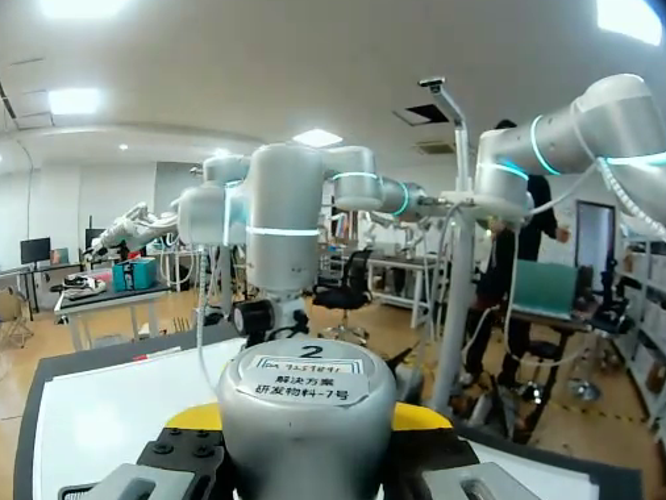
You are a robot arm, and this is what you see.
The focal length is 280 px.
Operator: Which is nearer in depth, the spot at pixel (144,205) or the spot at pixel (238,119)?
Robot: the spot at pixel (144,205)
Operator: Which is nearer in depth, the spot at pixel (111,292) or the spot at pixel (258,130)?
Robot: the spot at pixel (111,292)
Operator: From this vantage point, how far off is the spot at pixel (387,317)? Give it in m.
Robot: 3.4 m
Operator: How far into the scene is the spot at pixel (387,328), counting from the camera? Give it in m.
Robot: 3.1 m
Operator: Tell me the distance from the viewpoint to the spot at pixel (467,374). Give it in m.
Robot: 1.7 m
